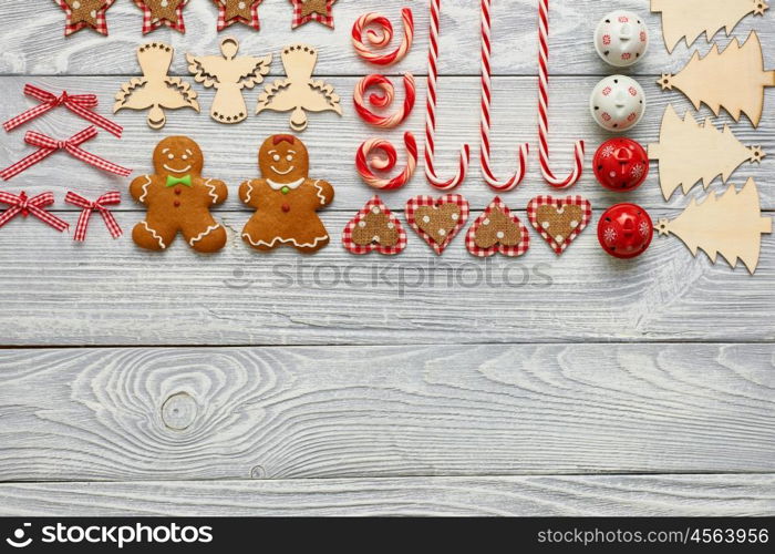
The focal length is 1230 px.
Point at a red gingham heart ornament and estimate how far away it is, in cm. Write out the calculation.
Pixel: (559, 219)
Edge pixels: (527, 217), (590, 219)
Apparent span = √((590 − 527)² + (219 − 217)²) = 63 px
True span ≈ 5.6 cm
Distance from the camera = focal length × true span ÷ apparent span = 1230 × 5.6 ÷ 63 = 109.3 cm
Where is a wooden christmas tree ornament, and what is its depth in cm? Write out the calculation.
Pixel: (696, 153)
Edge pixels: (649, 152), (764, 154)
Apparent span = √((764 − 649)² + (154 − 152)²) = 115 px
True span ≈ 10.3 cm
Distance from the camera = focal length × true span ÷ apparent span = 1230 × 10.3 ÷ 115 = 110.2 cm
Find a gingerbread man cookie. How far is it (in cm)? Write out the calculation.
Pixel: (178, 199)
Edge pixels: (172, 136), (192, 247)
Apparent span = √((192 − 172)² + (247 − 136)²) = 113 px
True span ≈ 10.0 cm
Distance from the camera = focal length × true span ÷ apparent span = 1230 × 10.0 ÷ 113 = 108.8 cm
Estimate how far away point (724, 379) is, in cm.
109.8
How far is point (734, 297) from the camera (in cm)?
110.0
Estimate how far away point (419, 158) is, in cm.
110.2
